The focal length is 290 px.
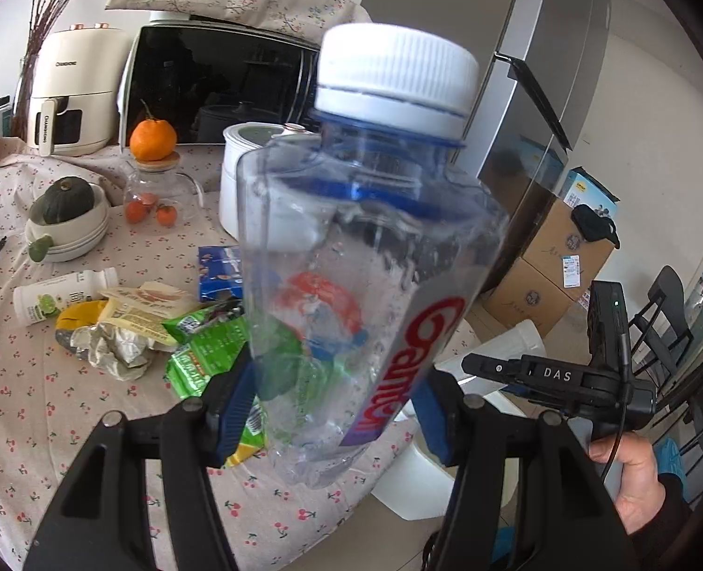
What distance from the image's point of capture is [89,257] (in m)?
0.306

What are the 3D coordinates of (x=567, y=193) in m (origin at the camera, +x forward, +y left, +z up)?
(0.909, -0.913, 0.369)

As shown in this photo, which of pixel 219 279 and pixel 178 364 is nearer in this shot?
pixel 178 364

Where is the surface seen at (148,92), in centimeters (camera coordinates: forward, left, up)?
(32.2, 34.9, 33.7)

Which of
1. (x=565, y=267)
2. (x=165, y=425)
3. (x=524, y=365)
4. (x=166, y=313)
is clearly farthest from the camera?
(x=565, y=267)

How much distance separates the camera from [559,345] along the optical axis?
1233 millimetres

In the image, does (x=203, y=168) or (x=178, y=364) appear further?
(x=203, y=168)

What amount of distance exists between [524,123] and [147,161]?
0.770m

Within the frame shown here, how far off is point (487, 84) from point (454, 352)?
21.03 inches

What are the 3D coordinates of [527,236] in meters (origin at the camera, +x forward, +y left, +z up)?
(1.055, -0.757, 0.198)

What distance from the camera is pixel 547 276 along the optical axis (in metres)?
0.977

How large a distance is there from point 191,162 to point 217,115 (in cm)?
11.7

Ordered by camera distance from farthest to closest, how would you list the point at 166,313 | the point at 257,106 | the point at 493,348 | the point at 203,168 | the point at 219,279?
the point at 203,168
the point at 257,106
the point at 219,279
the point at 493,348
the point at 166,313

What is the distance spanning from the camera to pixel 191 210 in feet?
1.594

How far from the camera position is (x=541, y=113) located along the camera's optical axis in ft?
1.708

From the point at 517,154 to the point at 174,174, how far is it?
0.749 meters

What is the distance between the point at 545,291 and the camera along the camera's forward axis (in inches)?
39.23

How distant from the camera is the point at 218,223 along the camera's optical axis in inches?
19.04

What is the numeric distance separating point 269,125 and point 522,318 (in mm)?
1183

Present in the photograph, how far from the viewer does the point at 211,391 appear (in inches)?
3.03

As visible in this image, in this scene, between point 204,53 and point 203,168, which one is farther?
point 203,168

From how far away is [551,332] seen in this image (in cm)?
130.0

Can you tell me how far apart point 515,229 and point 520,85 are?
26.02 inches
